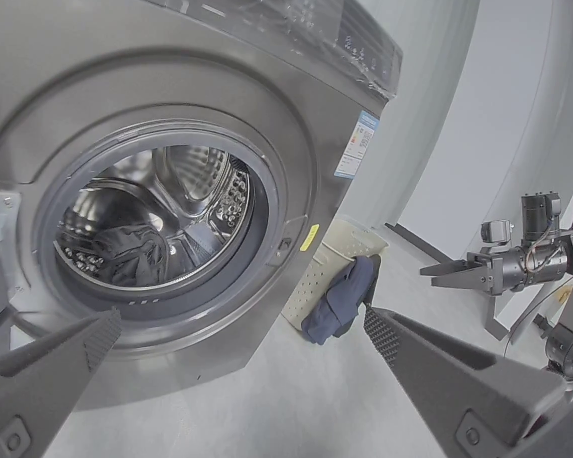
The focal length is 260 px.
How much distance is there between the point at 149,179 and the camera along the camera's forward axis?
506mm

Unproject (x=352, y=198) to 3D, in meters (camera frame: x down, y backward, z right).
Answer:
(-0.190, -1.723, 0.436)

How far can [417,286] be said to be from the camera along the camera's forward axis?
169.5 centimetres

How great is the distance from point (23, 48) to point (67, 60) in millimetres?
36

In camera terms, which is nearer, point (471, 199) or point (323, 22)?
point (323, 22)

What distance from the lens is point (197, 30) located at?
165 mm

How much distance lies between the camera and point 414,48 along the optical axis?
1255 millimetres

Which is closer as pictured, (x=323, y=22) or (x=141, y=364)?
(x=323, y=22)

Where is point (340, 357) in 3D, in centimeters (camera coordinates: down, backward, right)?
(45.8, -90.5, 20.0)

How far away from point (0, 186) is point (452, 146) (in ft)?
8.942

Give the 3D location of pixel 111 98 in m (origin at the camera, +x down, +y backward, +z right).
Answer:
(-0.105, -0.165, -0.142)

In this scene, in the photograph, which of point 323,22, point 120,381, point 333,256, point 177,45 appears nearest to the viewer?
point 177,45

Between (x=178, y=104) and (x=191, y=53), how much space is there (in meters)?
0.049

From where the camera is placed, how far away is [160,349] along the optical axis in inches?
15.88

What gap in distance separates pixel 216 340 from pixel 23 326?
1.118 feet

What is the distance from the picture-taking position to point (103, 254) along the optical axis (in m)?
0.444

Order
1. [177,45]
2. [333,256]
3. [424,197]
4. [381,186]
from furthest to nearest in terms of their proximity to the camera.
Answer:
[424,197] → [381,186] → [333,256] → [177,45]

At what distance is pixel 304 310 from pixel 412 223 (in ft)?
6.412

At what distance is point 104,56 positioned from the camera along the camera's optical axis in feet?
0.448

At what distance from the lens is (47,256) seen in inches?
7.80

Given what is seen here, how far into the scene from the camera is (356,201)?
1.789 meters

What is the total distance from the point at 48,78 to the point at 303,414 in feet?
2.797
